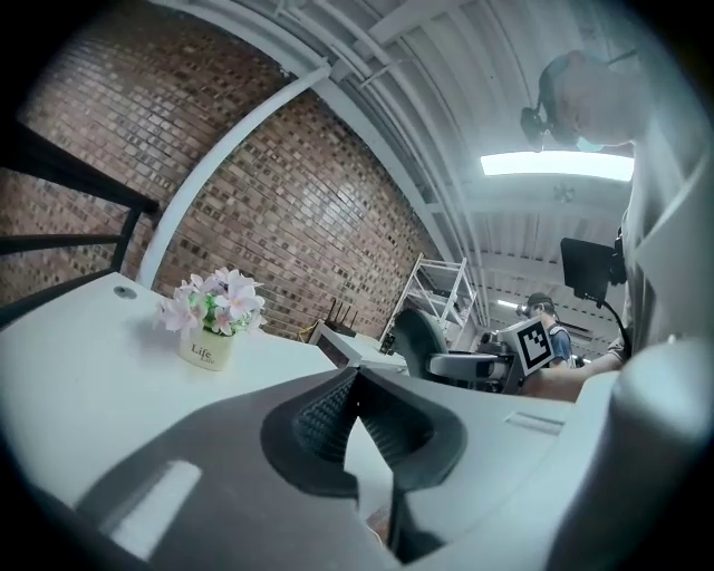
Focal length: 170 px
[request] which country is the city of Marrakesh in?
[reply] Marrakesh is in Morocco.
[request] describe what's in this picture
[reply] A fisheye view past dark gripper jaws shows a white table with a pot of pink flowers, a brick wall behind it, and people on the right, one of them close to the camera.
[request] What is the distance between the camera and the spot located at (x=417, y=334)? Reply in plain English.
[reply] Seen from the camera, the spot located at (x=417, y=334) lies at a depth of 0.21 m.
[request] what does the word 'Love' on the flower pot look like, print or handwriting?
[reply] It says 'Life', in print.
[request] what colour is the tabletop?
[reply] The tabletop is white.
